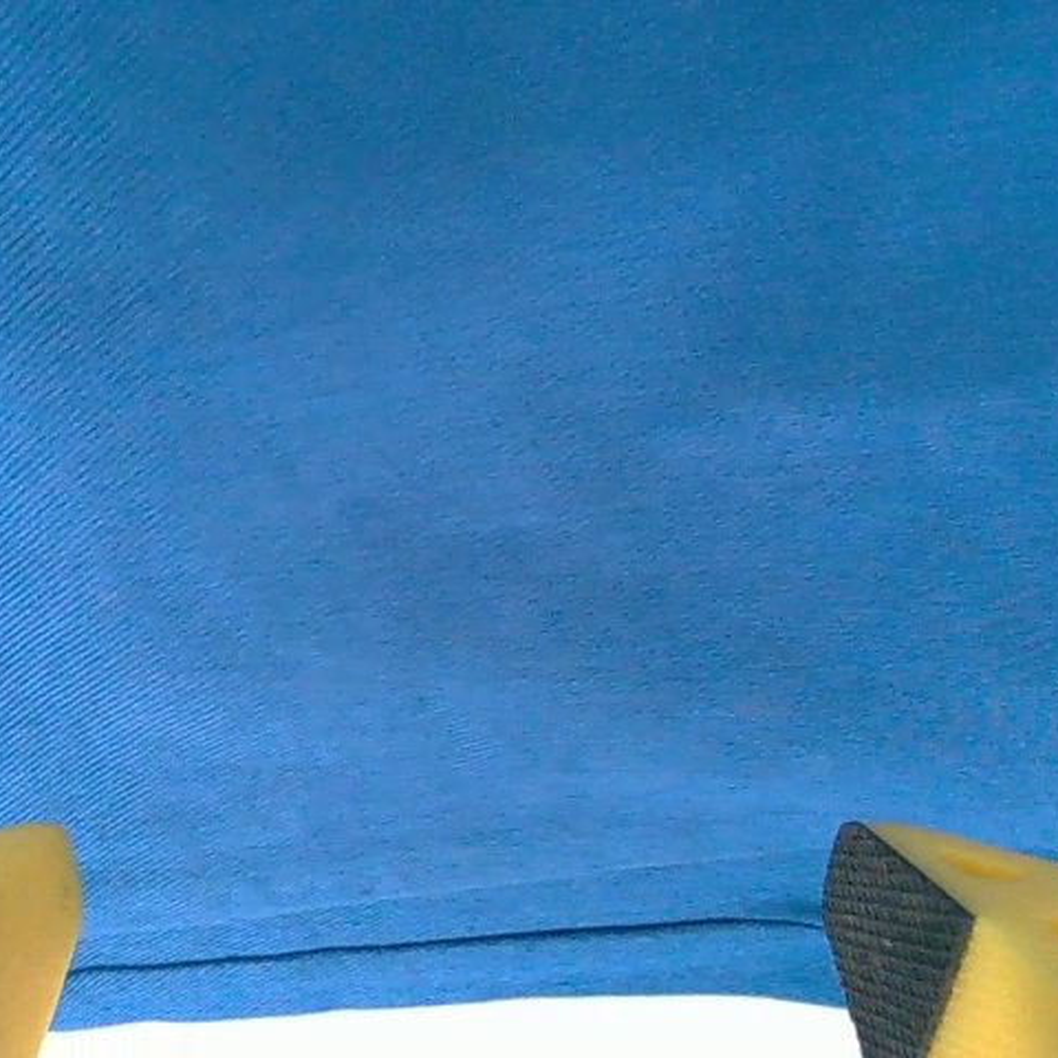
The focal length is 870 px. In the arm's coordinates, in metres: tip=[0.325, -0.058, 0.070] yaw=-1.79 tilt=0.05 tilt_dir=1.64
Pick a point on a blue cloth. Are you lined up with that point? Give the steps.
Blue cloth: at (448, 474)
Where the gripper would land: (470, 588)
Error right in the picture ≈ -0.004 m
Error up in the picture ≈ 0.022 m
Picture right, in the arm's axes = (cos(yaw), sin(yaw)) = (cos(-1.79), sin(-1.79)) = (-0.217, -0.976)
Picture up, in the arm's axes = (-sin(yaw), cos(yaw)) = (0.976, -0.217)
Move = error right · picture right + error up · picture up = -0.004 · (-0.217, -0.976) + 0.022 · (0.976, -0.217) = (0.022, -0.001) m
Target = tip + move = (0.325, -0.058) + (0.022, -0.001) = (0.347, -0.059) m
Distance to move = √(0.022² + (-0.001)²) = 0.022 m
Lined up (within 0.02 m)? 0.022 ≥ 0.02, so no
